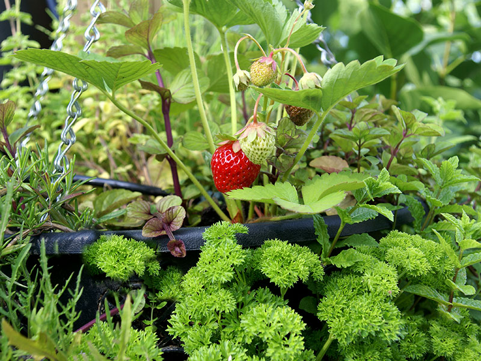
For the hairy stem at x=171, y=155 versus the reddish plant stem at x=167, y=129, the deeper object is the reddish plant stem.
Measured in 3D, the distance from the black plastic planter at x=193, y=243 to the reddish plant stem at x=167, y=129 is 136 mm.
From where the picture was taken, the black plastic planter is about 279 mm away.
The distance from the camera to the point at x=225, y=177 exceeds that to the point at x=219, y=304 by 54 mm.
